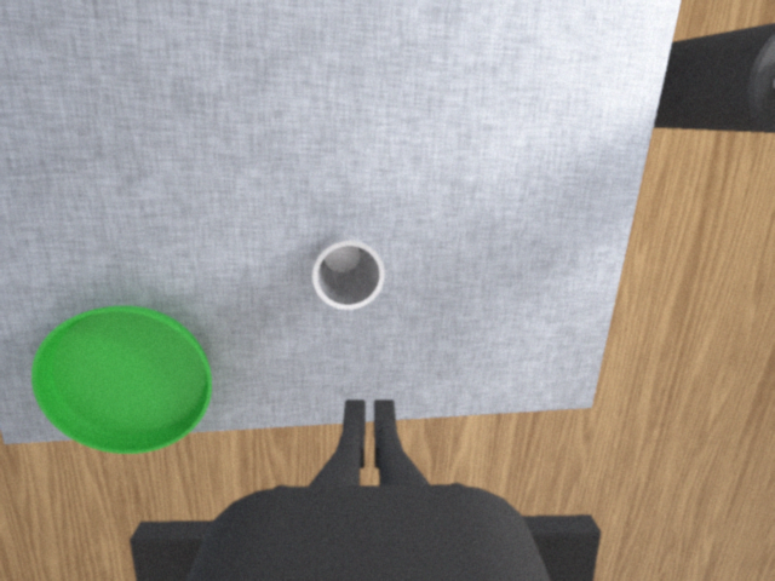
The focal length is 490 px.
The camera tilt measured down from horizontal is 68 deg.
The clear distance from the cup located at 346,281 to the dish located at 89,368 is 112mm.
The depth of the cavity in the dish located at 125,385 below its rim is 17mm.
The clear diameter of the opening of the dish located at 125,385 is 126mm.
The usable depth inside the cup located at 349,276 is 55mm.
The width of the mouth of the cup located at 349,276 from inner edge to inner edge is 45mm.
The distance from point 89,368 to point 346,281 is 221mm.
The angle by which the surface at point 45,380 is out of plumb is 16 deg.
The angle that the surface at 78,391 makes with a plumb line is 90 deg.
